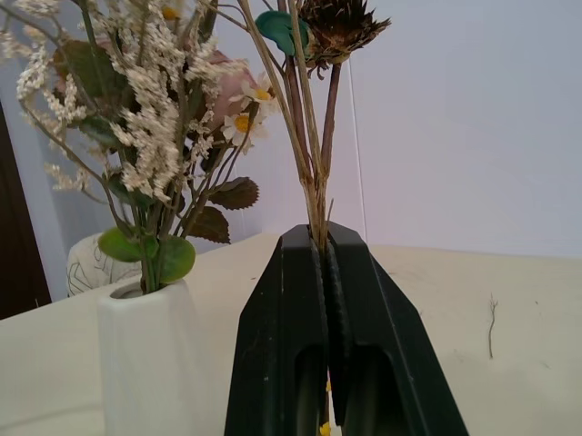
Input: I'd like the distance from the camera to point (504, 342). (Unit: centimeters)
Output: 35.6 centimeters
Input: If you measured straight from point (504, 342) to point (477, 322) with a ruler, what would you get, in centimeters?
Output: 4.5 centimeters
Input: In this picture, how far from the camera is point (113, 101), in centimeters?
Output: 15.1 centimeters
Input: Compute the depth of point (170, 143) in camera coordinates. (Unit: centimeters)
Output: 15.4 centimeters
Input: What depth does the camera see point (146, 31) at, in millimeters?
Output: 141 millimeters
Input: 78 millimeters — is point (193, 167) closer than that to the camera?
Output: No
